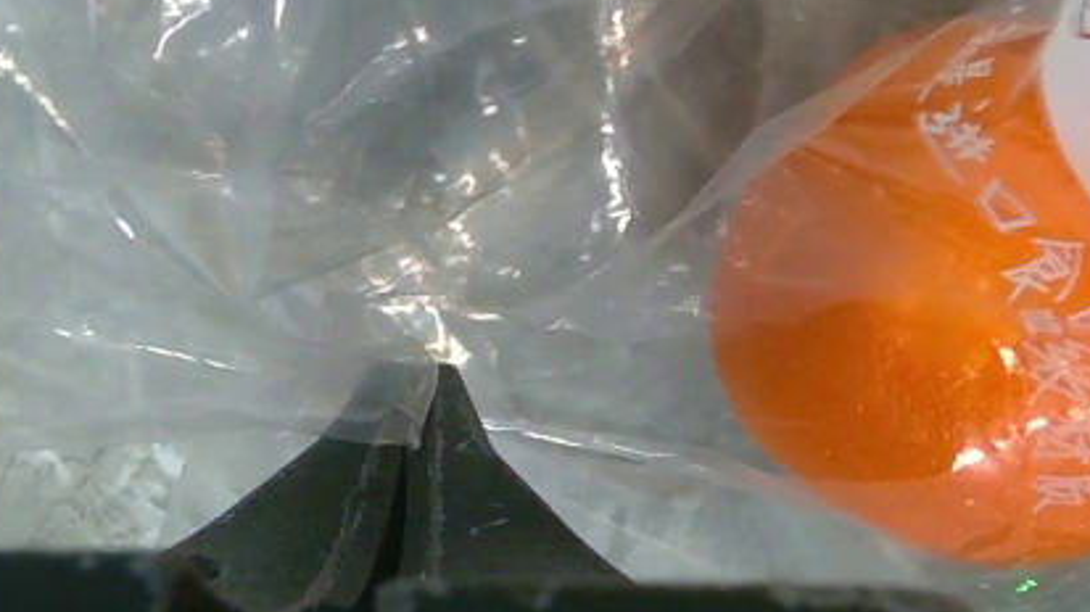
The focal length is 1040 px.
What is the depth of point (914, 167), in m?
0.123
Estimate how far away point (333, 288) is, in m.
0.193
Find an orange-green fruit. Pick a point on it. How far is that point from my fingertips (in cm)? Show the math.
Where the fingertips would meet: at (422, 382), depth ≈ 14.9 cm
Orange-green fruit: at (975, 404), depth ≈ 12.1 cm
Forward = object depth - fingertip depth = 12.1 - 14.9 = -2.8 cm
Right of the fingertips ≈ 6.6 cm
Down from the fingertips ≈ -0.1 cm
Straight-line distance = √(forward² + right² + down²) = √((-2.8)² + 6.6² + (-0.1)²) = 7.2 cm
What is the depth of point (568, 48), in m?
0.169
